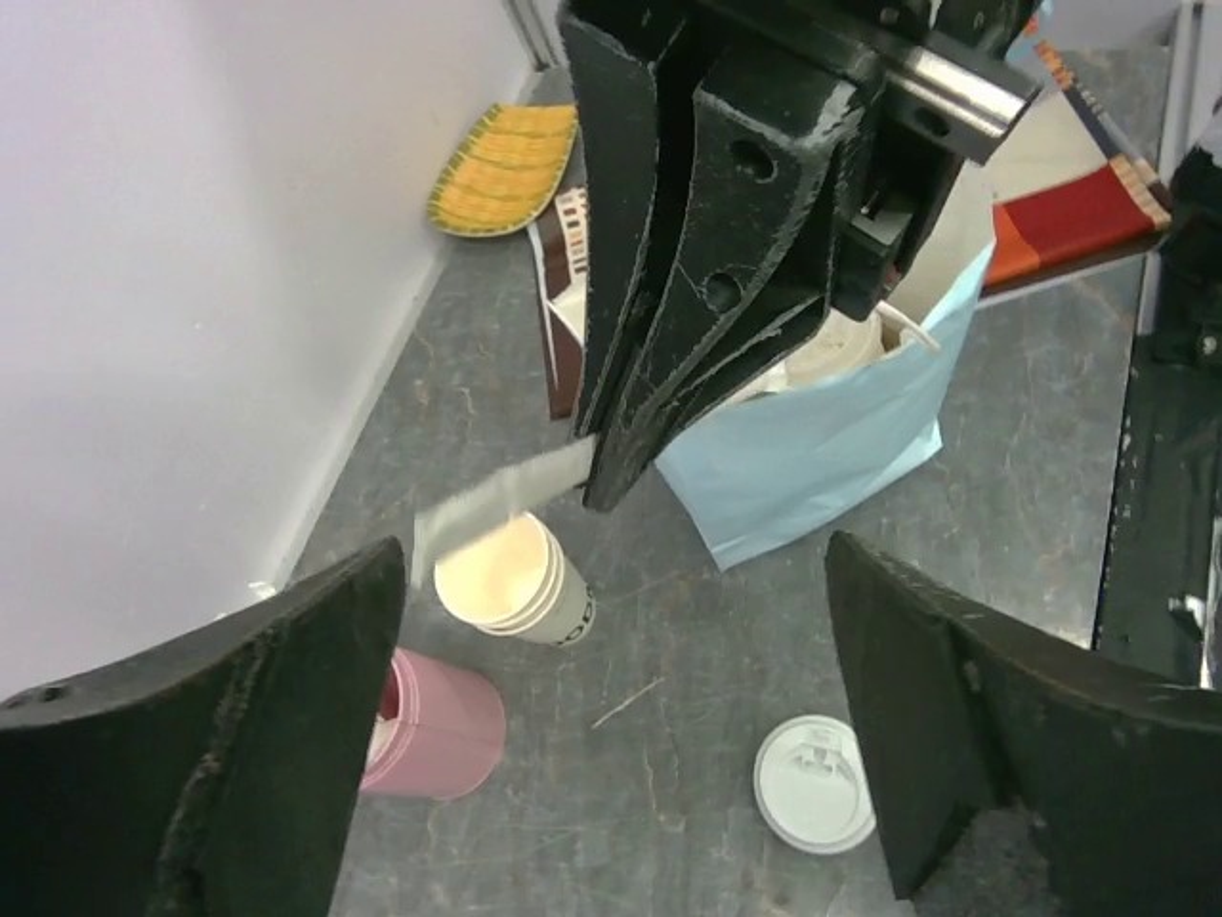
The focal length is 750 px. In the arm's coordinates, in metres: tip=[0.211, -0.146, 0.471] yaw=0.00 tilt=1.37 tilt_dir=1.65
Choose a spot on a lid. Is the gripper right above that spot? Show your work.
Lid: at (812, 793)
Where the gripper would land: (839, 759)
Offset right in the picture ~ -0.021 m
Offset up in the picture ~ -0.021 m
Picture right, in the arm's axes = (cos(yaw), sin(yaw)) = (cos(0.00), sin(0.00)) = (1.000, 0.000)
Picture up, in the arm's axes = (-sin(yaw), cos(yaw)) = (0.000, 1.000)
Move = offset right * picture right + offset up * picture up = -0.021 * (1.000, 0.000) + (-0.021) * (0.000, 1.000) = (-0.021, -0.021) m
Goal = tip + move = (0.211, -0.146) + (-0.021, -0.021) = (0.190, -0.167) m
Distance to move = sqrt((-0.021)**2 + (-0.021)**2) = 0.030 m
Lined up (within 0.02 m)? 0.030 >= 0.02, so no
